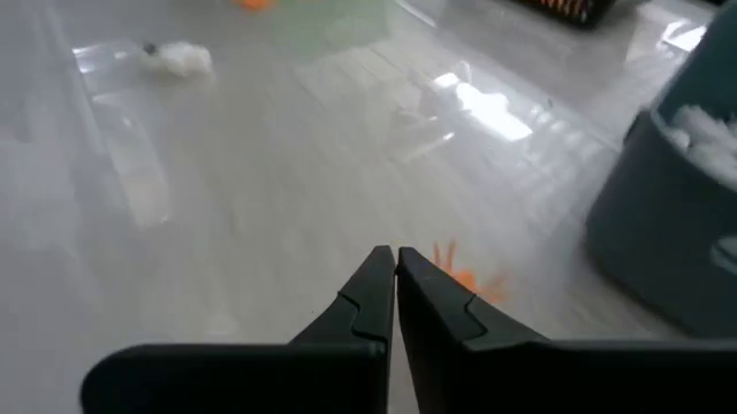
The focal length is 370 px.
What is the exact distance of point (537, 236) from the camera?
0.15 m

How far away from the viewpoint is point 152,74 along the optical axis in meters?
0.21

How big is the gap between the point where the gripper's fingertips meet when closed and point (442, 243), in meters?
0.04

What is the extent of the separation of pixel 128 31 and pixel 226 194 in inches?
6.29

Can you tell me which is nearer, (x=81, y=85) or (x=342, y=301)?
(x=342, y=301)

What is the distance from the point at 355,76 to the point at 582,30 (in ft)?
0.59

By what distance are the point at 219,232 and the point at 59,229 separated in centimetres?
6.0

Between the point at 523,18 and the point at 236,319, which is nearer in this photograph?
the point at 236,319

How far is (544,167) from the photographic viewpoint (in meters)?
0.18

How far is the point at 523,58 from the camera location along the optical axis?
24.3 centimetres

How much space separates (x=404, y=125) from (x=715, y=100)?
15.5 centimetres

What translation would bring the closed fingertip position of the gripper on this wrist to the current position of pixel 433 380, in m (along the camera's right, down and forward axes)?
(0.003, 0.016, -0.036)

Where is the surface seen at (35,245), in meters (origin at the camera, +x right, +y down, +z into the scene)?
(-0.122, 0.015, 0.136)

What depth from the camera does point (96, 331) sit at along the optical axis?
0.12 meters

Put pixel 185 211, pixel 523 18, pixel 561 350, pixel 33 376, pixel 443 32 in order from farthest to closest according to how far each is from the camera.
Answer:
pixel 523 18 → pixel 443 32 → pixel 185 211 → pixel 33 376 → pixel 561 350

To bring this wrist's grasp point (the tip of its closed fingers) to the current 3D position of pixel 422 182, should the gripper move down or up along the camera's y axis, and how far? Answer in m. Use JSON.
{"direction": "up", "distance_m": 0.029}

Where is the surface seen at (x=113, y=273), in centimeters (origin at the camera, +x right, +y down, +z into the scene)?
(-8.9, 2.4, 13.2)

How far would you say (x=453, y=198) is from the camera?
0.16 m

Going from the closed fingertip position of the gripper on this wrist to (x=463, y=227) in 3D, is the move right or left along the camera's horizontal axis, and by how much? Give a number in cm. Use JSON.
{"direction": "right", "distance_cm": 2.9}

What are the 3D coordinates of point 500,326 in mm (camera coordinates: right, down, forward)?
(23, 21, 64)

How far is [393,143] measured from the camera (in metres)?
0.18

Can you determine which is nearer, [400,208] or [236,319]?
[236,319]

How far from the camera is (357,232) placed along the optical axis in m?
0.15

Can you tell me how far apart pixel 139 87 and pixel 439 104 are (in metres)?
0.16

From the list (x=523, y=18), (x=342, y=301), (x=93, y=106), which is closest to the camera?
(x=342, y=301)

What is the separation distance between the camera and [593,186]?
0.17 meters

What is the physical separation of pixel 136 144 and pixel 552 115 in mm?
212
